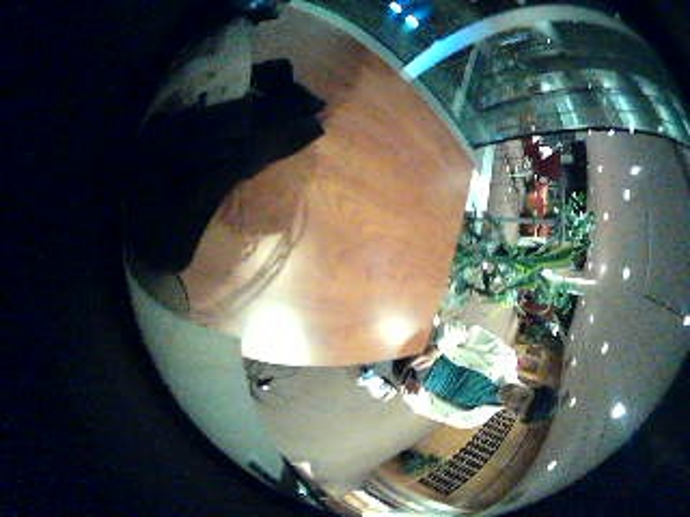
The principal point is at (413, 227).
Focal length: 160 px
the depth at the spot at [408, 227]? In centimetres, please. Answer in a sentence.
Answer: The distance from the camera to the spot at [408, 227] comes out to 33.3cm.
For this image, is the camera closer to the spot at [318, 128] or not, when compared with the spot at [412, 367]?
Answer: Yes
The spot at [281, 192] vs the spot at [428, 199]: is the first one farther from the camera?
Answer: No
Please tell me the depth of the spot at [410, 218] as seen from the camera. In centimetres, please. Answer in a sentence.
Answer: The spot at [410, 218] is at a depth of 33.6cm.
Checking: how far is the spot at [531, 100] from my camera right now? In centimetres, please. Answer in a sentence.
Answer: As far as I can tell, the spot at [531, 100] is 56.2cm from the camera.
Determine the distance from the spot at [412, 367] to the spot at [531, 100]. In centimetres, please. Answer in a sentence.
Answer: A straight line from the spot at [412, 367] to the spot at [531, 100] would be 134.4cm long.
